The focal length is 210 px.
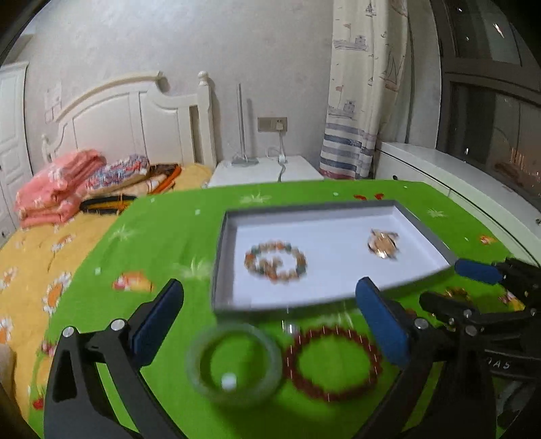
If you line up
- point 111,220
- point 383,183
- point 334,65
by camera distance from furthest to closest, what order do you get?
point 334,65 > point 111,220 > point 383,183

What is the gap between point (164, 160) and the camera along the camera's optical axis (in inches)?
44.99

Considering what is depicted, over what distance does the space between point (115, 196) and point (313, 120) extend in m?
1.153

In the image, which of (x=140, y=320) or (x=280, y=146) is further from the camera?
(x=280, y=146)

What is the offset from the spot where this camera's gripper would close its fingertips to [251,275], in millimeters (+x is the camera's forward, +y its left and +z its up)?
(99, 21, -25)

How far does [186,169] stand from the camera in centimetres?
107.4

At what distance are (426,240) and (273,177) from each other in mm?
743

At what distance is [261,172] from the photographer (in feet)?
3.247

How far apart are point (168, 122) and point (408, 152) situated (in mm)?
1208

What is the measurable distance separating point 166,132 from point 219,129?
1.065 ft

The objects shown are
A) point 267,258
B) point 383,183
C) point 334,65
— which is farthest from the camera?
point 334,65

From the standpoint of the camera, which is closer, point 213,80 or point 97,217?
point 97,217

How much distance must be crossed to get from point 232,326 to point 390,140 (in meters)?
0.909

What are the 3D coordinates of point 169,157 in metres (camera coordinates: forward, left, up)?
(1.139, 0.616, 0.400)

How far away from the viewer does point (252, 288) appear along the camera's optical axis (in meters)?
0.214

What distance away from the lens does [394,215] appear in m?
0.324

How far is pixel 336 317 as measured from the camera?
0.179 m

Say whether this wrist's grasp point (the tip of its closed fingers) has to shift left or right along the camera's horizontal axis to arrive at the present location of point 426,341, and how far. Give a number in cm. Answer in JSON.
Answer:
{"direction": "right", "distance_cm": 5.9}

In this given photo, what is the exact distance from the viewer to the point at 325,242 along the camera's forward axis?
277 millimetres

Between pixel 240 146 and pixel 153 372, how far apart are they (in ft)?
4.001

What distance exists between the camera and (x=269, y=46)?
2.910 feet

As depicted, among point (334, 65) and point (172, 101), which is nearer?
point (334, 65)

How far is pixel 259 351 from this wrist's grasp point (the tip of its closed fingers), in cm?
8.1

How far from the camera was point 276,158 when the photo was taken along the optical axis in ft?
3.933

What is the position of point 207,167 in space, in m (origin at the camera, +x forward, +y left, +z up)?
(1.141, 0.363, 0.318)

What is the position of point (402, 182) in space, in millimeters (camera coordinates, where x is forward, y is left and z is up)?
(483, -363, 111)

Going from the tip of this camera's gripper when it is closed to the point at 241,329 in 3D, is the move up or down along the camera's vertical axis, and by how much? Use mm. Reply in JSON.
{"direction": "down", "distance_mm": 56}
